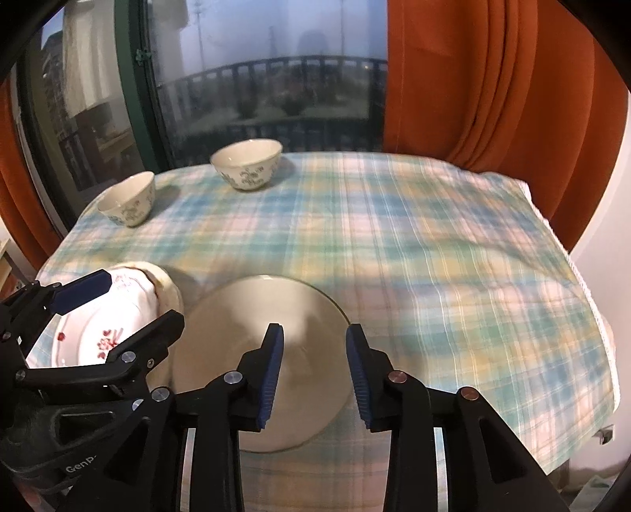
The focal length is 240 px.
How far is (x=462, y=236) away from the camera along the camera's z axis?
1.023ft

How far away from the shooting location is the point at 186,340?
0.154 metres

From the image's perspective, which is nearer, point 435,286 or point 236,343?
point 236,343

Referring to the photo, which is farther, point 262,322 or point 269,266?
point 269,266

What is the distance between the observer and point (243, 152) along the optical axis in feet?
1.323

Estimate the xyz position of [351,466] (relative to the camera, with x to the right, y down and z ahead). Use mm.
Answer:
(30, 156, 145)

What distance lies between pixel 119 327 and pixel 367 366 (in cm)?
25.8

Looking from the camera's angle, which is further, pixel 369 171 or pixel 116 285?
pixel 369 171

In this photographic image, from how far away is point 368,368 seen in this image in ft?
0.275

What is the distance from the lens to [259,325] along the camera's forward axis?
0.187 m

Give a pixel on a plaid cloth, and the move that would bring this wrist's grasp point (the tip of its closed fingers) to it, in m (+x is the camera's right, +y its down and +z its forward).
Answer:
(434, 256), offset (0.154, -0.054, 0.156)

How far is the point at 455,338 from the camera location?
213 millimetres

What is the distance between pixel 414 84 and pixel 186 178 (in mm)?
525

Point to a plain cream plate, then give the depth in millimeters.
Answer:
(245,334), 184 millimeters

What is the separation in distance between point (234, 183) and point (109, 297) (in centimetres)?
25.7

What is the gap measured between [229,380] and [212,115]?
74.4 cm

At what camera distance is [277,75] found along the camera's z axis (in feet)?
1.588

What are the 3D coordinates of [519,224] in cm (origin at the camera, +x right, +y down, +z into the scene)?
(40.4, -8.9, 34.3)

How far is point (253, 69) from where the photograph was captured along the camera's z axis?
0.467 metres
